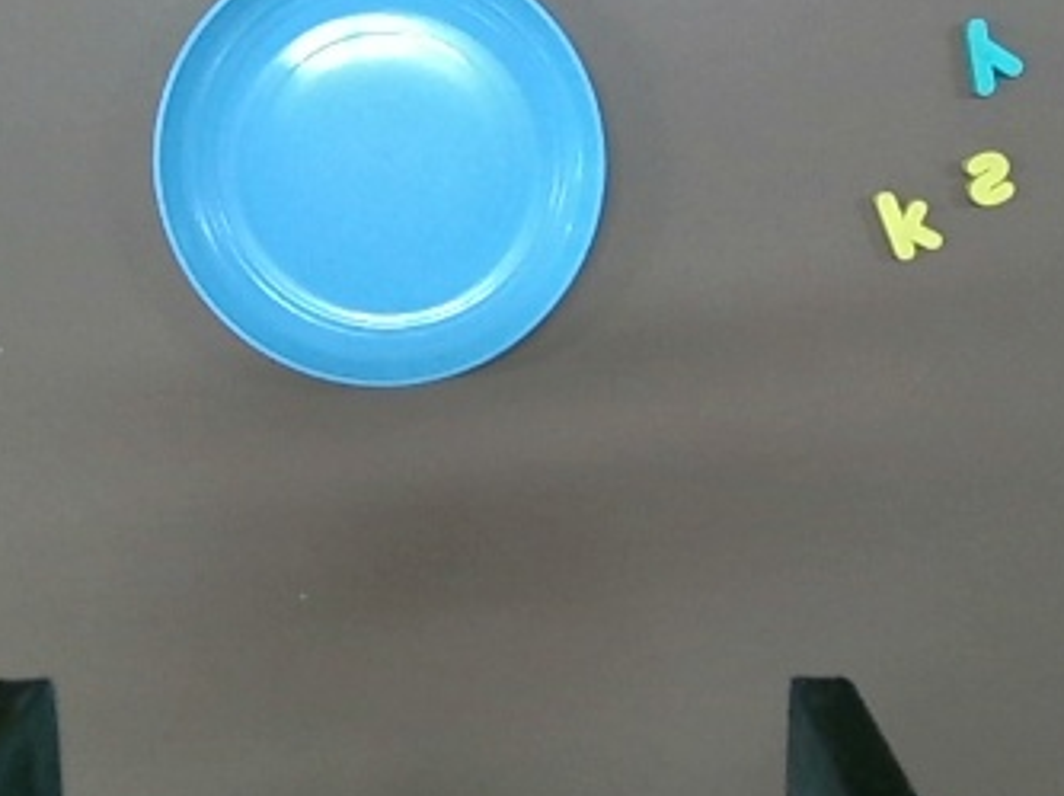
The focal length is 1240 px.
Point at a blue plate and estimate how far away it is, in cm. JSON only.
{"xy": [378, 126], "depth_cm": 55.9}
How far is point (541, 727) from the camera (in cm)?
60.5
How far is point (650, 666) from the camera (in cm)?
60.0
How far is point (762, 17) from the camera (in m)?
0.56
